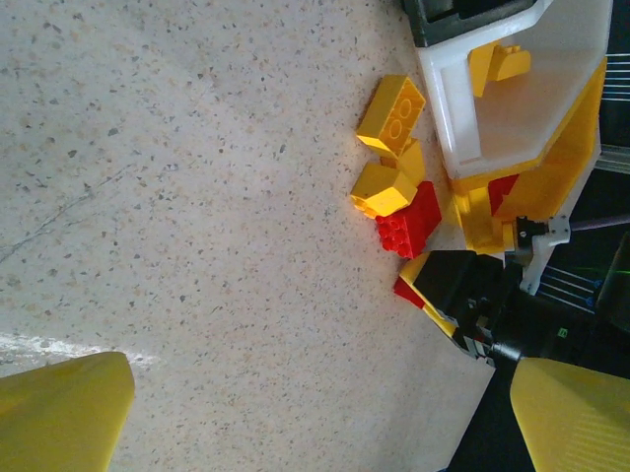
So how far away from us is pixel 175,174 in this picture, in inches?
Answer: about 7.6 inches
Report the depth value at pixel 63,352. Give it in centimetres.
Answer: about 18.3 centimetres
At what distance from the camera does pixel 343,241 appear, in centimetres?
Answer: about 30.1 centimetres
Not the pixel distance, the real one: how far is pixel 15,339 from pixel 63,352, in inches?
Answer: about 0.9 inches
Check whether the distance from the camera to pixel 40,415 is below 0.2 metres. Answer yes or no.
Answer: yes
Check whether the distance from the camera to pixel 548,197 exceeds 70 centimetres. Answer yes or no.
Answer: no
